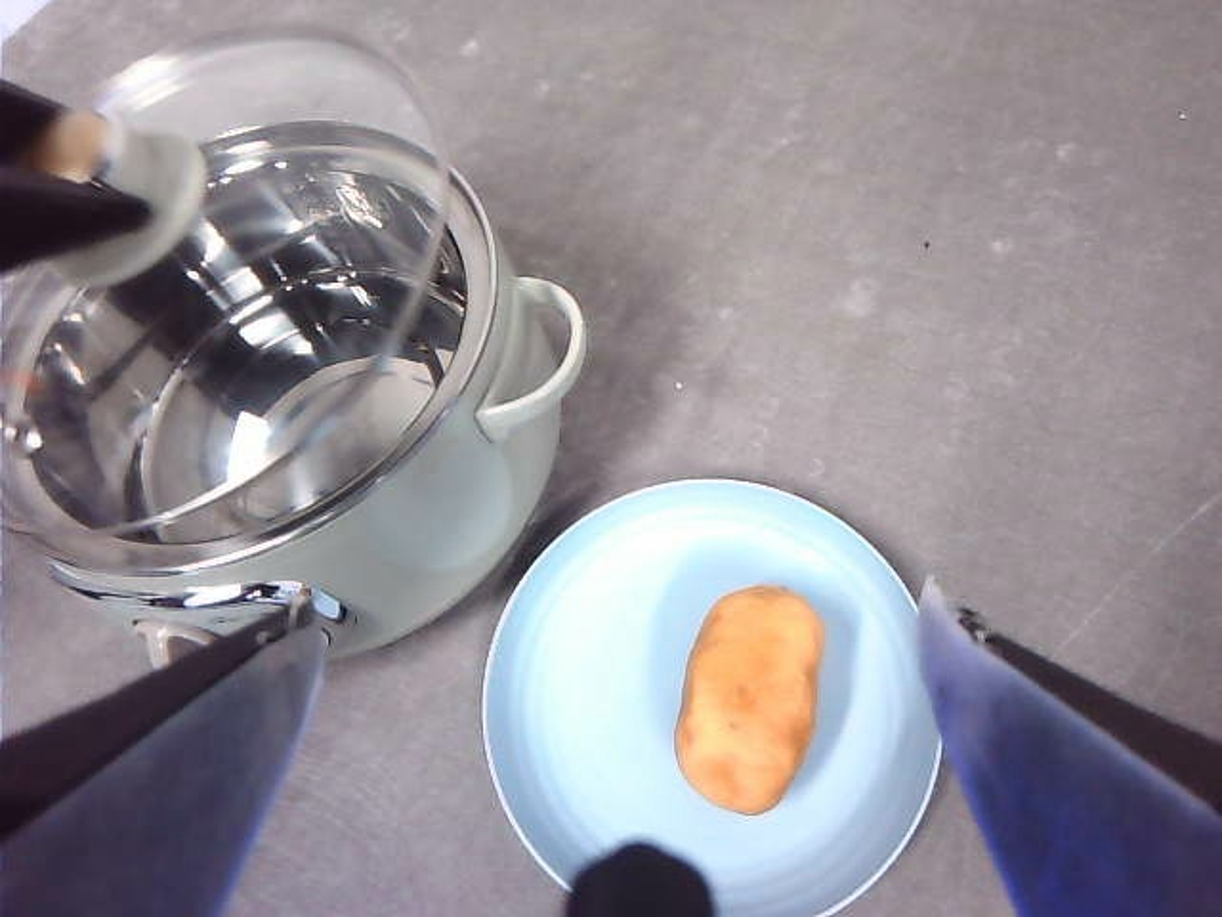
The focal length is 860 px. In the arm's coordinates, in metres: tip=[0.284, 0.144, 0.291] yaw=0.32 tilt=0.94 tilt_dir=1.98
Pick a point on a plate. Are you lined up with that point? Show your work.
Plate: pixel (600, 621)
Spot straight below the gripper: (696, 864)
Error right in the picture ≈ -0.042 m
Error up in the picture ≈ 0.106 m
Picture right, in the arm's axes = (cos(yaw), sin(yaw)) = (cos(0.32), sin(0.32)) = (0.949, 0.315)
Picture up, in the arm's axes = (-sin(yaw), cos(yaw)) = (-0.315, 0.949)
Move = error right · picture right + error up · picture up = -0.042 · (0.949, 0.315) + 0.106 · (-0.315, 0.949) = (-0.073, 0.087) m
New position = tip + move = (0.284, 0.144) + (-0.073, 0.087) = (0.211, 0.231) m
Distance to move = √((-0.073)² + 0.087²) = 0.114 m
Lined up (within 0.02 m)? 0.114 ≥ 0.02, so no
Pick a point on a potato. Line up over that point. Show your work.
Potato: pixel (745, 730)
Spot straight below the gripper: (696, 864)
Error right in the picture ≈ 0.023 m
Error up in the picture ≈ 0.040 m
Picture right, in the arm's axes = (cos(yaw), sin(yaw)) = (cos(0.32), sin(0.32)) = (0.949, 0.315)
Picture up, in the arm's axes = (-sin(yaw), cos(yaw)) = (-0.315, 0.949)
Move = error right · picture right + error up · picture up = 0.023 · (0.949, 0.315) + 0.040 · (-0.315, 0.949) = (0.009, 0.045) m
New position = tip + move = (0.284, 0.144) + (0.009, 0.045) = (0.293, 0.189) m
Distance to move = √(0.009² + 0.045²) = 0.046 m
Already lined up (within 0.02 m)? 0.046 ≥ 0.02, so no
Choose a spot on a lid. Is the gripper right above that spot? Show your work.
Lid: pixel (201, 396)
Spot straight below the gripper: (696, 864)
Error right in the picture ≈ -0.254 m
Error up in the picture ≈ 0.224 m
Picture right, in the arm's axes = (cos(yaw), sin(yaw)) = (cos(0.32), sin(0.32)) = (0.949, 0.315)
Picture up, in the arm's axes = (-sin(yaw), cos(yaw)) = (-0.315, 0.949)
Move = error right · picture right + error up · picture up = -0.254 · (0.949, 0.315) + 0.224 · (-0.315, 0.949) = (-0.312, 0.133) m
New position = tip + move = (0.284, 0.144) + (-0.312, 0.133) = (-0.028, 0.277) m
Distance to move = √((-0.312)² + 0.133²) = 0.339 m
Lined up (within 0.02 m)? 0.339 ≥ 0.02, so no
